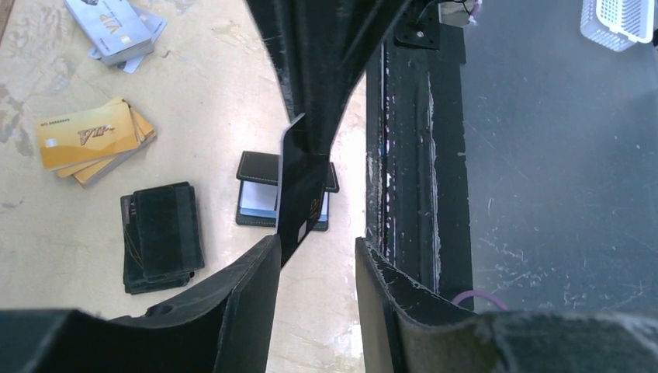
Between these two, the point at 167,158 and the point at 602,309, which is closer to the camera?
the point at 167,158

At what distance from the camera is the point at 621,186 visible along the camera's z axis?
19.51 inches

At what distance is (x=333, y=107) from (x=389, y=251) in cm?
29.6

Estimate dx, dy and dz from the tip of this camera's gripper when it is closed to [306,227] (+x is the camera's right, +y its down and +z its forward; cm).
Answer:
(-0.7, -0.4, 3.0)

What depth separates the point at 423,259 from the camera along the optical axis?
0.403 metres

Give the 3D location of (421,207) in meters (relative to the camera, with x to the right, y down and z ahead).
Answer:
(0.110, 0.023, 0.421)

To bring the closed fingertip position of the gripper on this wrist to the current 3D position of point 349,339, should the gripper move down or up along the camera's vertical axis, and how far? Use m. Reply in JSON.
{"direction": "down", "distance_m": 0.140}

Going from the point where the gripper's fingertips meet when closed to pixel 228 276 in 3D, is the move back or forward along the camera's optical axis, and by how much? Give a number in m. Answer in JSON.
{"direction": "back", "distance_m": 0.053}

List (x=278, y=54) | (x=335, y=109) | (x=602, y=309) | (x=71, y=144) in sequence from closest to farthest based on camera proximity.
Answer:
1. (x=278, y=54)
2. (x=335, y=109)
3. (x=71, y=144)
4. (x=602, y=309)

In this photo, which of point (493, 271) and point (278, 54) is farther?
point (493, 271)

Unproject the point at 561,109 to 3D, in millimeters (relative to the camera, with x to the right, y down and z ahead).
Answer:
(352, -124, 511)

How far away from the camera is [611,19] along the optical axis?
0.533 meters

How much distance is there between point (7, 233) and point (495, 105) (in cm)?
60.0

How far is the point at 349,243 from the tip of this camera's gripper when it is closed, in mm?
249

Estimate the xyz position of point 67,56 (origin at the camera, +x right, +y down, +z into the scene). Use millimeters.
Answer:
(-306, -152, 377)

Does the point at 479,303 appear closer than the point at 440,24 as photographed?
Yes

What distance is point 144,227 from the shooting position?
1.067ft

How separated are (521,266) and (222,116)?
0.420m

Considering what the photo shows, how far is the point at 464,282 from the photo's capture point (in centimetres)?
40.2

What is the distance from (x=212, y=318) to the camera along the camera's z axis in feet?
0.220

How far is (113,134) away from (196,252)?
0.152 metres

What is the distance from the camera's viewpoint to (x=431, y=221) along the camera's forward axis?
16.46 inches

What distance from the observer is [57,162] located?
12.80 inches

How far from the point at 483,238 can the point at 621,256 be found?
22.0 cm

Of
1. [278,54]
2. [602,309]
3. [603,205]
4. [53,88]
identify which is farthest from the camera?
[603,205]

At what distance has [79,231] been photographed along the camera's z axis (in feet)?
1.097

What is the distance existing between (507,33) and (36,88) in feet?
2.111
